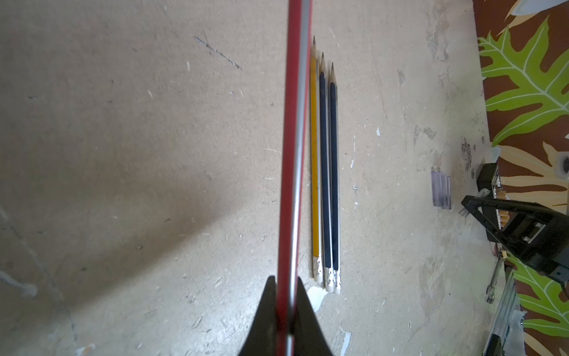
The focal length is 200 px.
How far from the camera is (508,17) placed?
416mm

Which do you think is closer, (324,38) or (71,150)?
(71,150)

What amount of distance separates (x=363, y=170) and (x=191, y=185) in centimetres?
16.0

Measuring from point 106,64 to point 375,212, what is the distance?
0.23m

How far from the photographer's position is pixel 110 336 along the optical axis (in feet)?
0.32

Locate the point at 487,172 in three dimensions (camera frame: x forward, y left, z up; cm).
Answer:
(39.5, -40.5, 0.6)

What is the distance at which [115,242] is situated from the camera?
0.322 ft

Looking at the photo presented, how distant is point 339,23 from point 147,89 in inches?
6.88

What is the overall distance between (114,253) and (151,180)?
3.7 cm

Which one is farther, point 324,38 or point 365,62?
point 365,62

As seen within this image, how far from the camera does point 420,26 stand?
27.6cm

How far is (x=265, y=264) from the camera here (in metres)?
0.14

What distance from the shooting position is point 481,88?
422 millimetres

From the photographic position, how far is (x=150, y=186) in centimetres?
10.6

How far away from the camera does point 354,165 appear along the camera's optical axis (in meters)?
0.20

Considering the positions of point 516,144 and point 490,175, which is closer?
point 490,175

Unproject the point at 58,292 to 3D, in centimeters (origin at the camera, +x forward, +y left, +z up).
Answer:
(8.7, 9.9, -4.8)
